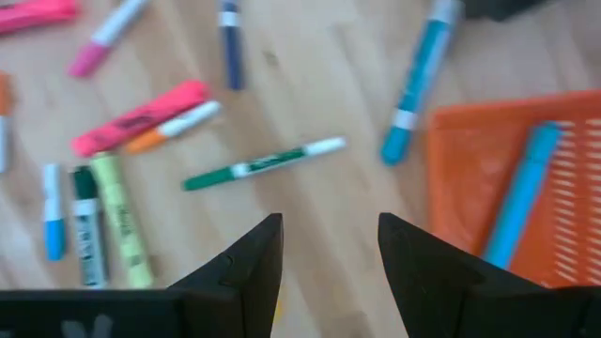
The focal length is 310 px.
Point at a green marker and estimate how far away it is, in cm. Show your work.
Position in the image: (263, 163)
Edges: (181, 187), (346, 141)
Size in pixels = sqrt((346 - 181)^2 + (187 - 141)^2) = 171 px
Actual size ≈ 14.0 cm
Depth = focal length * actual size / size in pixels = 310 * 14.0 / 171 = 25.4 cm
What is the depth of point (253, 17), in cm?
23.7
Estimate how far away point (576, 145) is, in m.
0.206
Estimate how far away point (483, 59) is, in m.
0.223
